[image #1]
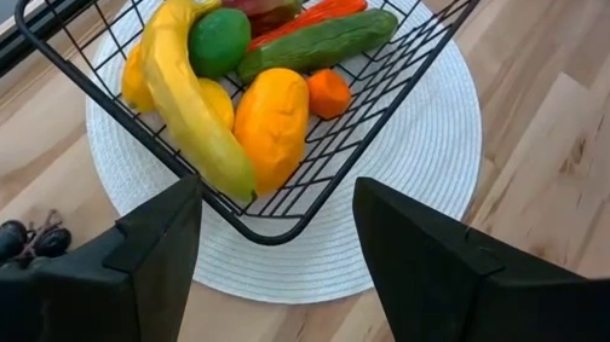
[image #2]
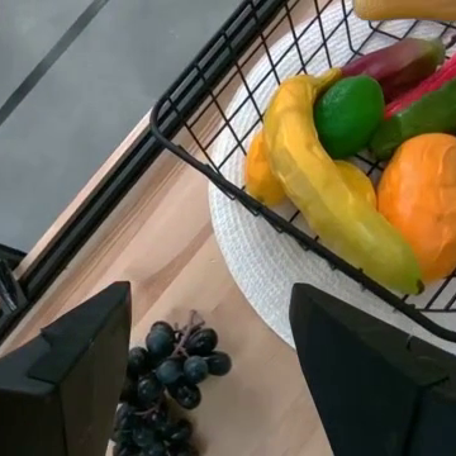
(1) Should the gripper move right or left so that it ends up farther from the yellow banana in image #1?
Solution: right
